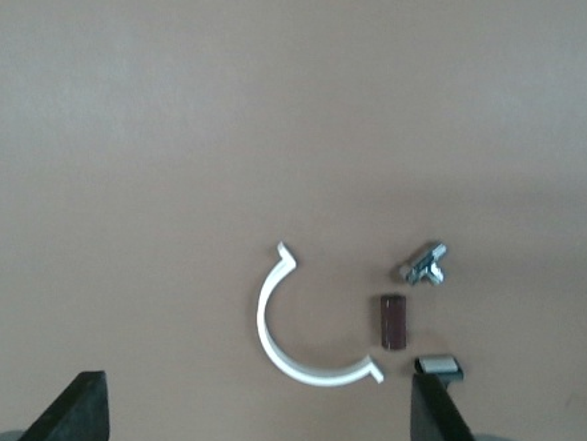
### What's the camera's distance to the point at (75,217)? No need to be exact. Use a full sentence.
The distance between the camera and the point at (75,217) comes out to 59 cm.

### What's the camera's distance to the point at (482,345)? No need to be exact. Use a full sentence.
The distance between the camera and the point at (482,345) comes out to 63 cm.

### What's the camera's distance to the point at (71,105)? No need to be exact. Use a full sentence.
The distance between the camera and the point at (71,105) comes out to 57 cm.

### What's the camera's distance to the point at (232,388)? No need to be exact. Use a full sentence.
The distance between the camera and the point at (232,388) comes out to 63 cm.

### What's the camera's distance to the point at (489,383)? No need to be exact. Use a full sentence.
The distance between the camera and the point at (489,383) comes out to 64 cm.

